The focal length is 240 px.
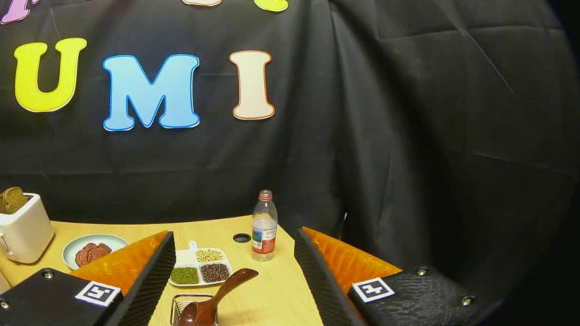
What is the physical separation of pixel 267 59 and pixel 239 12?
0.268 meters

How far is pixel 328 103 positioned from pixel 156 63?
709mm

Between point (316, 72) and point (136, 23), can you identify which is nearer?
point (136, 23)

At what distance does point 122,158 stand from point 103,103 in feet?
0.781

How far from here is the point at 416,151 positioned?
2.409 ft

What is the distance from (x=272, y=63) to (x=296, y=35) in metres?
0.215

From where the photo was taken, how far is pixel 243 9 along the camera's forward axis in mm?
798

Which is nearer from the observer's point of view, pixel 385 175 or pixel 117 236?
pixel 117 236

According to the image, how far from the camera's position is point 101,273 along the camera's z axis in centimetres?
7.3

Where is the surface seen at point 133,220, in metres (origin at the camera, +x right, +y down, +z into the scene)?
(-0.571, 0.276, 0.743)

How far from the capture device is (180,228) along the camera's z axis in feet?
2.208

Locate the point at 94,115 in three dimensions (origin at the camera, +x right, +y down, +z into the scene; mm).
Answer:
(-662, -169, 599)

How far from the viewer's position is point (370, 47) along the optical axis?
0.849 meters

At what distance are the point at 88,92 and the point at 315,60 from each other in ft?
3.074

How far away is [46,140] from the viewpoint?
504 millimetres

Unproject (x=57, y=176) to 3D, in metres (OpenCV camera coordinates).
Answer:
(-0.822, 0.098, 0.552)

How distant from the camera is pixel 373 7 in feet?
2.592

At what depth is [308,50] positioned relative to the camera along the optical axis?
3.178 feet

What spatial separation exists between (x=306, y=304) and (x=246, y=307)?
119 mm

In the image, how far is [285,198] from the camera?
983mm

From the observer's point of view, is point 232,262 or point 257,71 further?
point 257,71
